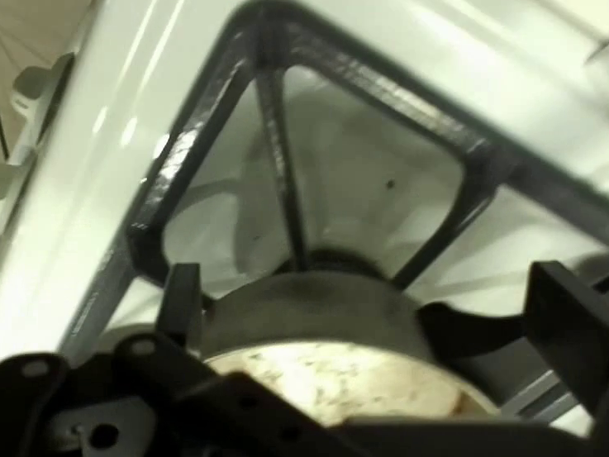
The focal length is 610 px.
For the point at (499, 318) versus the point at (440, 180), the deeper object is the point at (440, 180).
Comparing how far the point at (26, 108) and the point at (537, 59) are from the camera, the nearer is the point at (537, 59).
Relative to the camera, the point at (154, 53) sits at a depth of 0.241 metres.
From the lens, the point at (130, 274) is about 0.306 metres away.
The camera's distance to the point at (419, 171) comes out to 0.278 metres.
The direct distance between the point at (154, 53) and the point at (499, 318) works out to 0.169 metres.
